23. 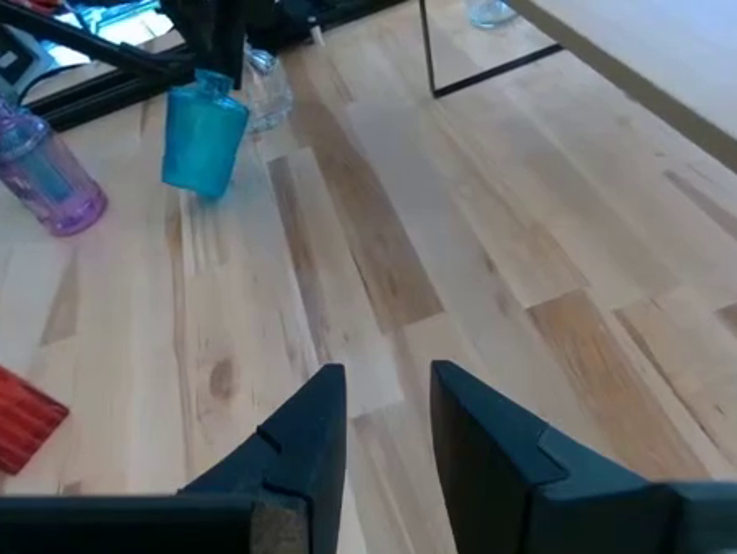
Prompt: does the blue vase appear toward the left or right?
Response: Left

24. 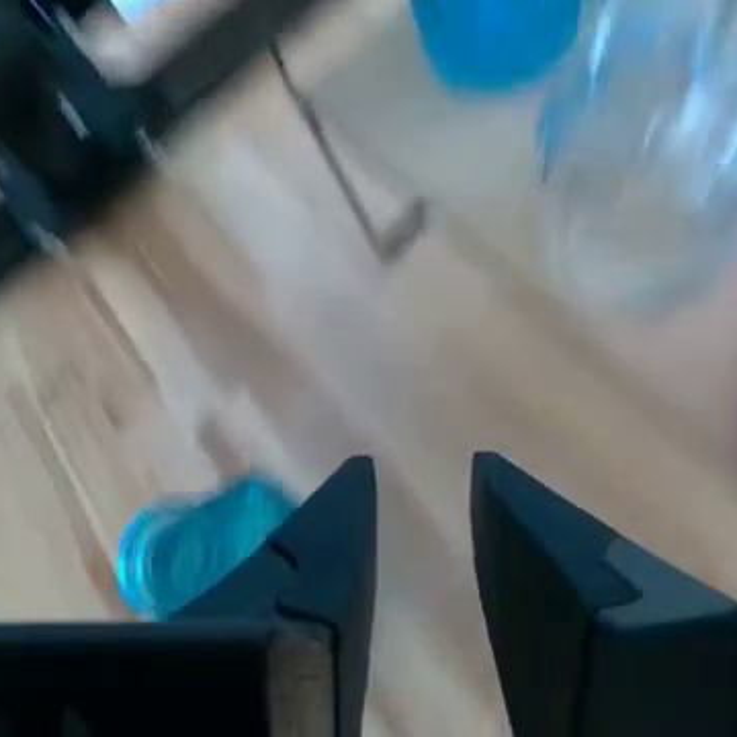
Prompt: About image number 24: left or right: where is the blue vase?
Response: Right

